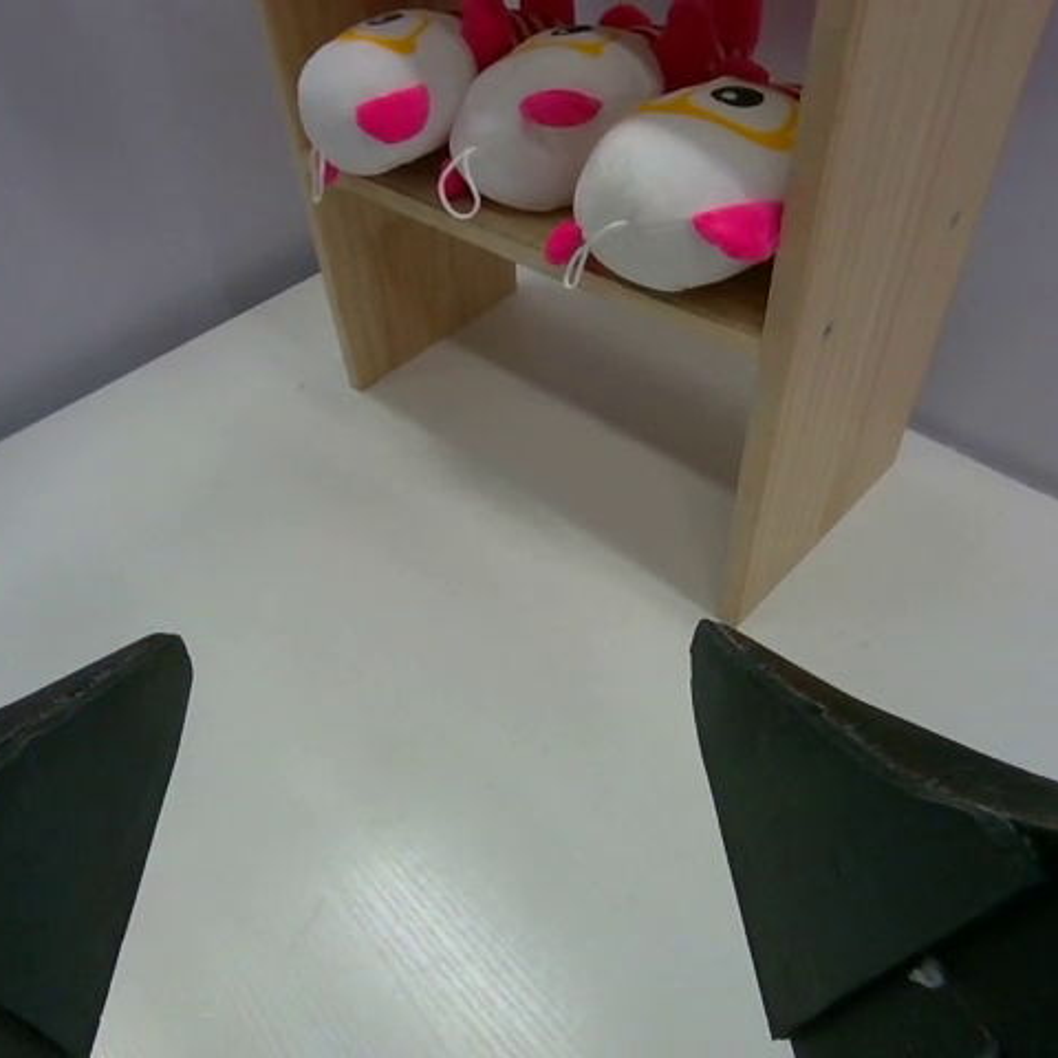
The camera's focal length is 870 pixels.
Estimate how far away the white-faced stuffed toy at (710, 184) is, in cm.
39.9
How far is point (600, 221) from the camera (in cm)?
40.6
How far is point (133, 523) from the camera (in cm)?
67.8
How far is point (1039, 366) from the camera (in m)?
0.56
